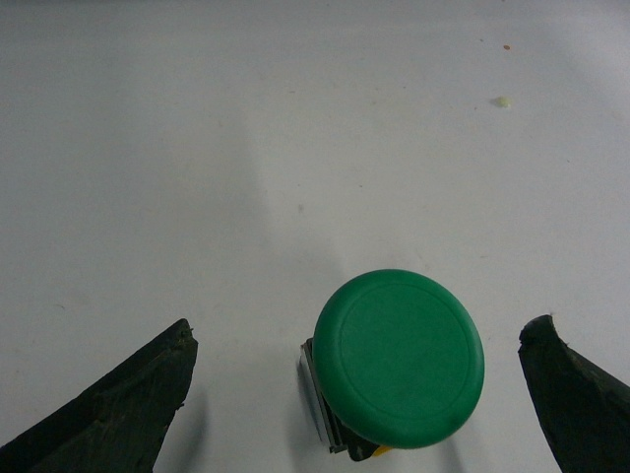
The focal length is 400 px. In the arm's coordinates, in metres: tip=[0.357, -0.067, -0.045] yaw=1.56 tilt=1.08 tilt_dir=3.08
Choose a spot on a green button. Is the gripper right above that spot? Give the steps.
Green button: at (399, 358)
Spot straight below the gripper: (356, 332)
Offset right in the picture ≈ 0.006 m
Offset up in the picture ≈ -0.011 m
Picture right, in the arm's axes = (cos(yaw), sin(yaw)) = (cos(1.56), sin(1.56)) = (0.011, 1.000)
Picture up, in the arm's axes = (-sin(yaw), cos(yaw)) = (-1.000, 0.011)
Move = offset right × picture right + offset up × picture up = 0.006 × (0.011, 1.000) + (-0.011) × (-1.000, 0.011) = (0.011, 0.006) m
Target = tip + move = (0.357, -0.067) + (0.011, 0.006) = (0.368, -0.061) m
Length of the move = √(0.011² + 0.006²) = 0.013 m
Lined up (within 0.02 m)? 0.013 < 0.02, so yes
